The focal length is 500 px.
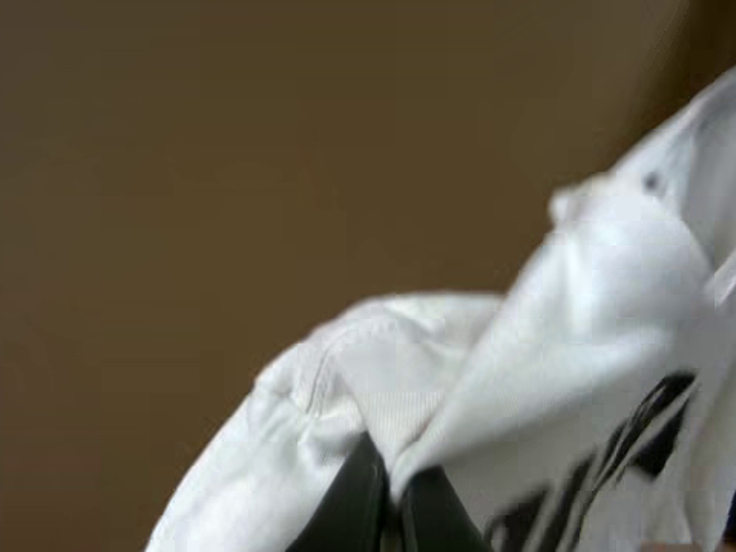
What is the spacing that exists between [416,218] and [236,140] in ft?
0.75

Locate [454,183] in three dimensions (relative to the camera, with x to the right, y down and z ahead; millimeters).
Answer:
(102, -109, 579)

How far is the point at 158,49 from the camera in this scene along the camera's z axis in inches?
14.12

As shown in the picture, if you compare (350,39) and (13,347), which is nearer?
(13,347)

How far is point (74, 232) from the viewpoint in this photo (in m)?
0.38

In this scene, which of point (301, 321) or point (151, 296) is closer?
point (151, 296)

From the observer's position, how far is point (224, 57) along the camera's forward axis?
38.4 centimetres

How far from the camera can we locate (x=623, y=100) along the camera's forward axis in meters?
0.72

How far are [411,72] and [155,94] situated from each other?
238 mm

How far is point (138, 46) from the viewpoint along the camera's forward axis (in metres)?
0.35

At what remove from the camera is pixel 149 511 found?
0.51 meters

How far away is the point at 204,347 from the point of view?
0.48 meters

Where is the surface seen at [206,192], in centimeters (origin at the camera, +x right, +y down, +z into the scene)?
(-13.3, -6.9, 42.0)

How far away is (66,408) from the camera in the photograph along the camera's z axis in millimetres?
426

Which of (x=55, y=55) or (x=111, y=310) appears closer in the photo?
(x=55, y=55)

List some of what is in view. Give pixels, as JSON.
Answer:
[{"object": "white shirt", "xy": [578, 338]}]

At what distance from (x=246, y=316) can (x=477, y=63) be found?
35.9 centimetres

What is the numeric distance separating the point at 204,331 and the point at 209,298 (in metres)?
0.03
